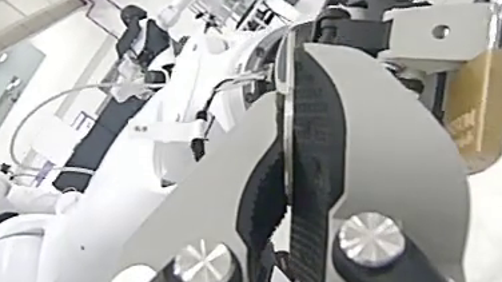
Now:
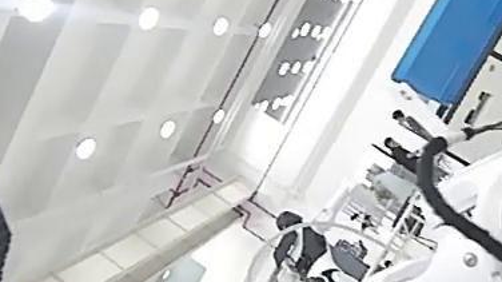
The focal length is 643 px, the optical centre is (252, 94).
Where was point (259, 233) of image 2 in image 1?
[103, 23]
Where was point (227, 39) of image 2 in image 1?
out of view
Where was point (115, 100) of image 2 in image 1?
out of view
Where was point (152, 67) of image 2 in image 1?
out of view
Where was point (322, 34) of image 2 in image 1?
out of view
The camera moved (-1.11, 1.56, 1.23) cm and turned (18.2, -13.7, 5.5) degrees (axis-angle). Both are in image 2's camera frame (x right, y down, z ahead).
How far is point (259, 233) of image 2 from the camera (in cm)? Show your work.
In image 1: (103, 23)
Lens distortion: small
With the camera's turn undone = (103, 23) rotated by (-18.2, 13.7, -5.5) degrees = (263, 237)
Shift in x = 263 - 259 = 4 px, too small to triangulate
Estimated depth ≈ 656.1 cm
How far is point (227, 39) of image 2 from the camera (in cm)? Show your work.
In image 1: out of view, so can't triangulate
Estimated depth ≈ 671.8 cm
